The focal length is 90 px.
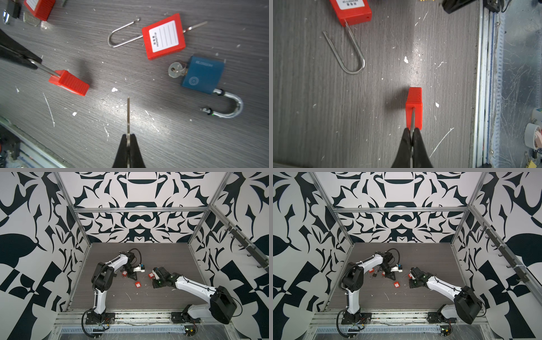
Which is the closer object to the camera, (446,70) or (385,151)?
(385,151)

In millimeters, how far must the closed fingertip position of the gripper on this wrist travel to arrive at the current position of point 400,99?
69

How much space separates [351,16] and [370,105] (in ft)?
0.358

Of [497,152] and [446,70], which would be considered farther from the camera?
[497,152]

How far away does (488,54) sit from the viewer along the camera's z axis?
27.1cm

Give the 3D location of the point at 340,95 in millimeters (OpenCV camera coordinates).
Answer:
(-92, 18, 123)

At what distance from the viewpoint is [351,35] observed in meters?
0.121

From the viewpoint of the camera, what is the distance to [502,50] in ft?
0.980

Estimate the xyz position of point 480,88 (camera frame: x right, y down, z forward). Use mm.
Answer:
(190, 21, 258)

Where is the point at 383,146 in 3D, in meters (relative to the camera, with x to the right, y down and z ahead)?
(-0.044, 0.097, 0.147)

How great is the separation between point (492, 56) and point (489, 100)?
0.391 feet

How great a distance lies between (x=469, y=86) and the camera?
9.40 inches

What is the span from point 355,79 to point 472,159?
0.332 m

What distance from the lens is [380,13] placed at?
0.143 metres

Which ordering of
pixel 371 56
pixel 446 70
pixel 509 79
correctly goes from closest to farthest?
pixel 371 56 < pixel 446 70 < pixel 509 79

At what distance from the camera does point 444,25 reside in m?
0.199

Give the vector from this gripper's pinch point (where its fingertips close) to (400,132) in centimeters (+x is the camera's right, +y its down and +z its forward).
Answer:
(-1.6, 3.2, 6.5)

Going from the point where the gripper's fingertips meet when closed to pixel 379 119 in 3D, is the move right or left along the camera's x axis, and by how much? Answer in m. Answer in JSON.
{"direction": "left", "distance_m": 0.047}

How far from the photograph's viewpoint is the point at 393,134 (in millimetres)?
153

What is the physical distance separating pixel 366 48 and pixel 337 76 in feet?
0.170

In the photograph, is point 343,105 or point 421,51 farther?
point 421,51

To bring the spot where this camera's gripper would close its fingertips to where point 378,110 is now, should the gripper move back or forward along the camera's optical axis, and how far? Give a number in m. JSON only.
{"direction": "forward", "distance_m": 0.049}

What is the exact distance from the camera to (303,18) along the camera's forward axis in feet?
0.352

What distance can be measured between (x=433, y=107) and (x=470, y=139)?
0.155m

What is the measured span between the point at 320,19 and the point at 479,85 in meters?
0.340

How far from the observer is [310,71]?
0.110 meters

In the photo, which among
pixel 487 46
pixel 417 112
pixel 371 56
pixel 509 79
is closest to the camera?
pixel 417 112
